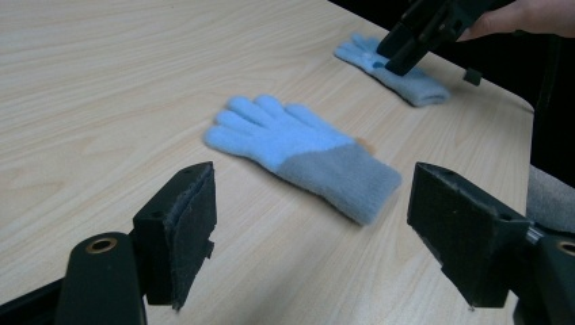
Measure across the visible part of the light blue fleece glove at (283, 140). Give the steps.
Actual span: about 12.9 cm
Endpoints: (225, 110), (388, 194)
Span in pixels = sqrt((388 - 225)^2 + (194 - 110)^2) = 183 px
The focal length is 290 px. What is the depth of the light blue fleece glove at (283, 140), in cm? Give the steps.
Depth = focal length * actual span / span in pixels = 290 * 12.9 / 183 = 20.4 cm
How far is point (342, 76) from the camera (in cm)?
31.0
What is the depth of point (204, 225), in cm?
8.8
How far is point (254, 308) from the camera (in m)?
0.13
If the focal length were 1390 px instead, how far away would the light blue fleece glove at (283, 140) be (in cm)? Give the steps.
Depth = focal length * actual span / span in pixels = 1390 * 12.9 / 183 = 98.0 cm
